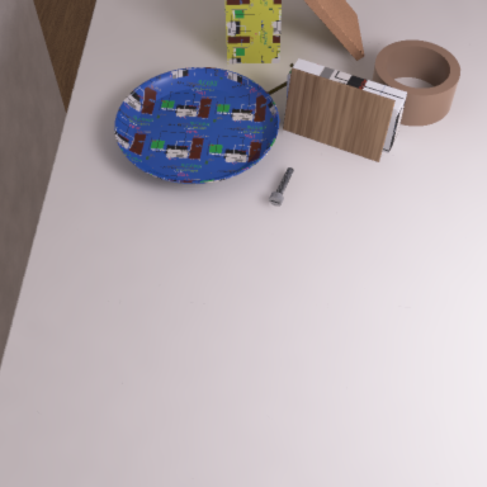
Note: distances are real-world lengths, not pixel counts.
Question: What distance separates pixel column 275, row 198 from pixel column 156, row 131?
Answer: About 175 mm

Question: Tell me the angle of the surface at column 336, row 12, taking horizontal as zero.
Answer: About 51 degrees

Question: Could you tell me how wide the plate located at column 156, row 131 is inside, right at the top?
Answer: About 185 mm

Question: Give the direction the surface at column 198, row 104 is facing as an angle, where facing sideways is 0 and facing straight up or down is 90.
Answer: About 90 degrees

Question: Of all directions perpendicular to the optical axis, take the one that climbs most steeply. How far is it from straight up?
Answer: About 54 degrees

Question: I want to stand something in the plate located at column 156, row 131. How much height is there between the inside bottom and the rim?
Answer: About 17 mm

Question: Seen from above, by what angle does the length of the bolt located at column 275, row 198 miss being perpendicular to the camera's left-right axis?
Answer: About 23 degrees

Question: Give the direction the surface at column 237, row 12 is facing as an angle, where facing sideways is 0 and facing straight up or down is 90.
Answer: About 0 degrees

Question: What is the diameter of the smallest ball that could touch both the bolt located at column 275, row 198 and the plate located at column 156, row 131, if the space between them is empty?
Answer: About 28 mm

